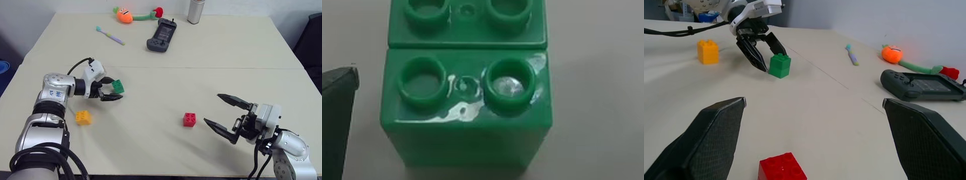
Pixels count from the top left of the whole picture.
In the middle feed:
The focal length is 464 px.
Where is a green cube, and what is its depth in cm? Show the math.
Position in the image: (469, 74)
Endpoints: (385, 73), (550, 75)
Size in pixels = √((550 - 385)² + (75 - 73)²) = 165 px
Real size ≈ 3.4 cm
Distance = focal length · real size / size in pixels = 464 · 3.4 / 165 = 9.6 cm
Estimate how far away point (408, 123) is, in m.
0.090
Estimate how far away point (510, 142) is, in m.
0.104
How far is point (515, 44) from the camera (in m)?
0.098
